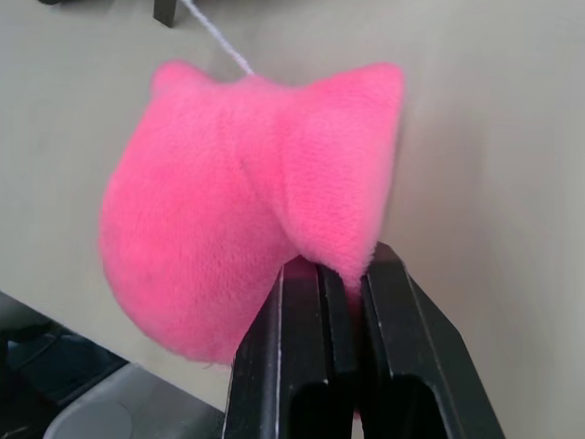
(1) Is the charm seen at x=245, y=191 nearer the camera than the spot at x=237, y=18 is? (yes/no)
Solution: yes
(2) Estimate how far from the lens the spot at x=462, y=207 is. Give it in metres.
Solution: About 0.128 m.
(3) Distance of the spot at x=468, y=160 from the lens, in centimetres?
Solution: Roughly 12.9 cm from the viewpoint.
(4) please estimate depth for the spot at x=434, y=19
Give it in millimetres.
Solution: Approximately 138 mm.
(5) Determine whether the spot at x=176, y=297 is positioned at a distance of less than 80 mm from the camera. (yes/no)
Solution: no
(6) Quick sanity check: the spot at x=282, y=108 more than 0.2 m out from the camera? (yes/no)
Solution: no
